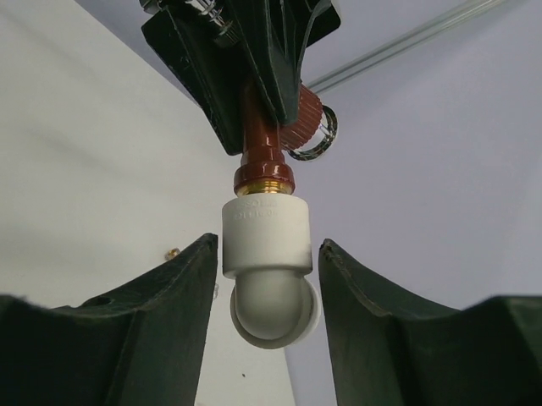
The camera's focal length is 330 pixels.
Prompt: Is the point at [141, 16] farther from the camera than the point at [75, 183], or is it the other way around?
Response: the point at [141, 16]

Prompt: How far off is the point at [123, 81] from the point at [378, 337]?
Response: 23.7 inches

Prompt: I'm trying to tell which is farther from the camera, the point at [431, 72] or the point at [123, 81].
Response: the point at [431, 72]

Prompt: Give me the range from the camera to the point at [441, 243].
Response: 25.0 inches

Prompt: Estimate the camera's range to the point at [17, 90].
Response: 14.5 inches

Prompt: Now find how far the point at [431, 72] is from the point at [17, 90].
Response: 30.1 inches

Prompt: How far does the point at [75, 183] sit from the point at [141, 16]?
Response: 16.0 inches

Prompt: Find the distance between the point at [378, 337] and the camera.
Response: 2.4 inches

